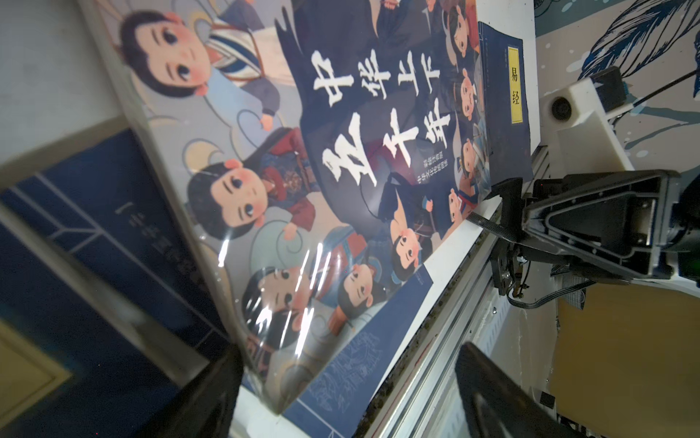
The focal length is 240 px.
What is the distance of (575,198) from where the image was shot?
0.546 ft

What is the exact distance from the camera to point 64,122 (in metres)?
0.075

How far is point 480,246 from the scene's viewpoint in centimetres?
32.2

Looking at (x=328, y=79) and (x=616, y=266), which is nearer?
(x=328, y=79)

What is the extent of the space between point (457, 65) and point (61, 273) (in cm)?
23.4

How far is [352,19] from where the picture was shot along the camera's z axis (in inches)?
4.35

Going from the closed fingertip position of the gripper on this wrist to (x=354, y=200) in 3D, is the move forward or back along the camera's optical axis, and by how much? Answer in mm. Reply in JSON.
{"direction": "forward", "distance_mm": 22}

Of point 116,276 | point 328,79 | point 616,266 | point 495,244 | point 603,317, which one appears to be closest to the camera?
point 116,276

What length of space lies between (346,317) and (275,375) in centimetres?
3.8

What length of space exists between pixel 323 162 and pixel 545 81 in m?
0.656

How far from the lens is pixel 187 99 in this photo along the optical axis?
0.230 feet

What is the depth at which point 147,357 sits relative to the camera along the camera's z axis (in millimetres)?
84

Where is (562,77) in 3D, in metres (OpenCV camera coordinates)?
(0.443, -0.262, 0.510)

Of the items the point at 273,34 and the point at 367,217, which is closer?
the point at 273,34

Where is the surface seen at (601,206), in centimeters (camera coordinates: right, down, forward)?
(17.3, -0.4, 16.9)

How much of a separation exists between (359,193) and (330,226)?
22 millimetres

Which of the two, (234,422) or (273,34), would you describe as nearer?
(273,34)

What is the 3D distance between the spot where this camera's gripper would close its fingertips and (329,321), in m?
0.020

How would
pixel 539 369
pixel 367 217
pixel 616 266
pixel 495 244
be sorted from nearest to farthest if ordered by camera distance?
pixel 367 217
pixel 616 266
pixel 495 244
pixel 539 369

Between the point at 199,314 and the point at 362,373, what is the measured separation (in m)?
0.109

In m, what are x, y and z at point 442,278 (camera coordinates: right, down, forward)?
(0.095, 0.062, 0.250)

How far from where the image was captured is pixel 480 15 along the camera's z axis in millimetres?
290

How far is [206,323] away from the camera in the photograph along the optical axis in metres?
0.097

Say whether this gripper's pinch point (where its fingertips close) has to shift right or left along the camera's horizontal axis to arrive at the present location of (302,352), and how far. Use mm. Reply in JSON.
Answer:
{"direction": "left", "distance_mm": 19}

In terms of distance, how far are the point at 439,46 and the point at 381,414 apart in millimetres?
259

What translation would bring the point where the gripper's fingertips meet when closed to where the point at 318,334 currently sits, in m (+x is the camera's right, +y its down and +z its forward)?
(-0.012, -0.001, 0.015)

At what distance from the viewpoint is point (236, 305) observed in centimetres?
8.5
